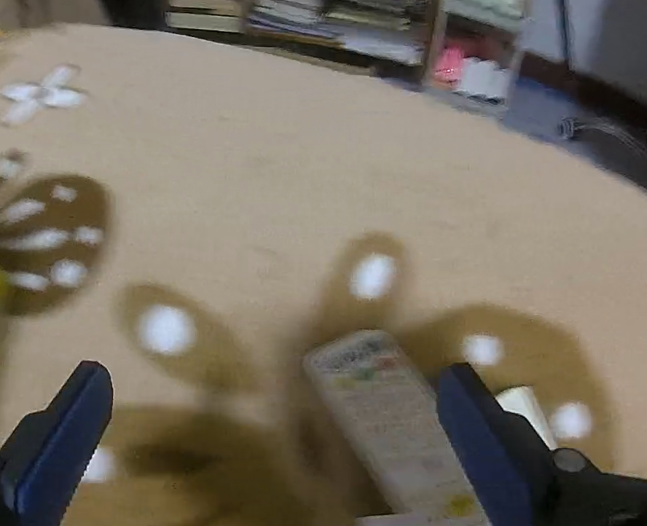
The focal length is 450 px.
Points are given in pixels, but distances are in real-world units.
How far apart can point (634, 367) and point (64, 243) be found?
14.69 inches

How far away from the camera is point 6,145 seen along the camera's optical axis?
298mm

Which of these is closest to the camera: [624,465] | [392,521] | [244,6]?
[392,521]

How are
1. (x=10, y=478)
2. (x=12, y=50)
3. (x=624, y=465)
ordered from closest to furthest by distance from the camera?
(x=10, y=478) < (x=624, y=465) < (x=12, y=50)

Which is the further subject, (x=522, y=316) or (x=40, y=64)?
(x=40, y=64)

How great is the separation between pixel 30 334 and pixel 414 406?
21.5 centimetres

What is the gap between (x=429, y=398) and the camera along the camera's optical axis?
20.2 centimetres

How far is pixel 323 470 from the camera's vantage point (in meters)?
0.203

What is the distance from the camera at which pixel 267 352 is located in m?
0.231

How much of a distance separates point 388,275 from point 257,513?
5.83 inches

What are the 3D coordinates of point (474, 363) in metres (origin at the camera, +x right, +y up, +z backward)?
(0.083, -0.054, -0.232)

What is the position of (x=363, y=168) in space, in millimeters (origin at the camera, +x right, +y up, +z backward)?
(28, 65, -305)

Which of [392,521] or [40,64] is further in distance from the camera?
[40,64]

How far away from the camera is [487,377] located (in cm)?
22.7

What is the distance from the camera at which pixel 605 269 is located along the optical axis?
272 mm

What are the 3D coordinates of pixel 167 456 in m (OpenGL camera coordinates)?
(-0.075, -0.097, -0.198)

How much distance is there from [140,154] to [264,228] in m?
0.114

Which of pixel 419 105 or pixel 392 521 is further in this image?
pixel 419 105

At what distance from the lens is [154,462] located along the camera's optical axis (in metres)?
0.196

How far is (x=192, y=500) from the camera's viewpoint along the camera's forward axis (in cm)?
18.9

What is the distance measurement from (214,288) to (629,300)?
0.900 feet

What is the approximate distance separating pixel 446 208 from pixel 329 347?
0.412 ft

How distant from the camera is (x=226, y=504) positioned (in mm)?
190
